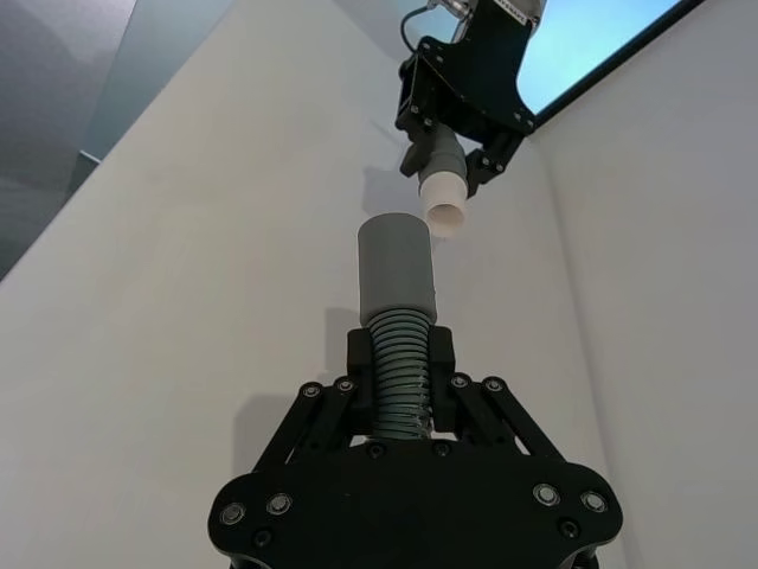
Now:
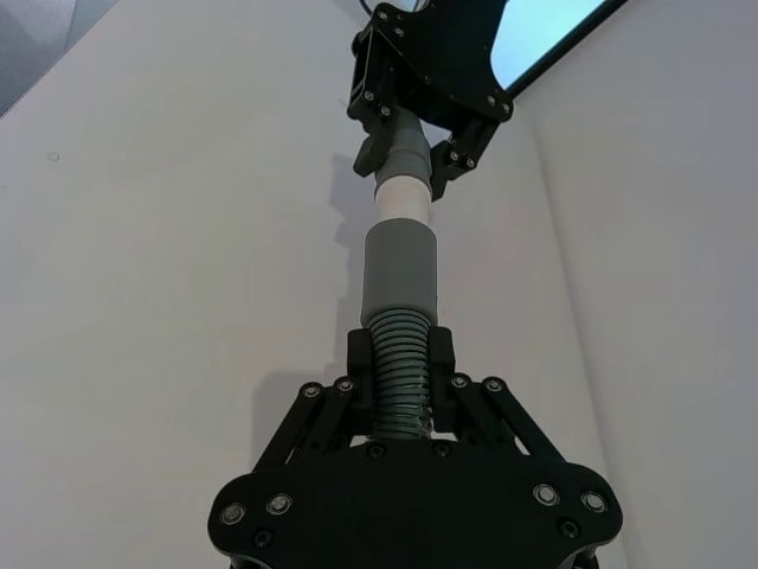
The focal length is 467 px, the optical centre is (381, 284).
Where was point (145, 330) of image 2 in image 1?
[226, 318]
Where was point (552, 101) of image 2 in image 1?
[566, 134]
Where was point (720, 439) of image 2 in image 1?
[720, 453]
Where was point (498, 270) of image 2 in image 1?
[514, 289]
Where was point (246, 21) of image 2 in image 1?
[300, 55]
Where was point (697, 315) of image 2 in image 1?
[699, 338]
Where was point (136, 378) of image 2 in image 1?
[221, 358]
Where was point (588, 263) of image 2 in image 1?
[597, 287]
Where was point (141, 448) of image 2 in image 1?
[227, 416]
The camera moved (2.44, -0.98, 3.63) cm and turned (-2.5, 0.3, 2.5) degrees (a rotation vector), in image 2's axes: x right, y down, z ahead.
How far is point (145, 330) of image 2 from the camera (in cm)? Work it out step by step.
In image 1: (226, 318)
Lens distortion: small
Without the rotation = (226, 318) rotated by (2.5, -0.3, -2.5) degrees = (225, 304)
Parallax in x = 225 - 145 = 80 px
Pixels from centre = 225 - 381 = -156 px
Depth = (focal length * move right - pixels from centre * move ahead) / parallax = (467 * 2.44 - (-156) * 3.63) / 80 = (1139.48 - (-566.28)) / 80 = 1705.76 / 80 = 21.3 cm
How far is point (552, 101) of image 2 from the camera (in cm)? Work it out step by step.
In image 1: (566, 134)
Lens distortion: small
Without the rotation = (566, 134) rotated by (2.5, -0.3, -2.5) degrees = (559, 103)
Parallax in x = 559 - 552 = 7 px, too small to triangulate
Depth by eye ≈ 75.3 cm
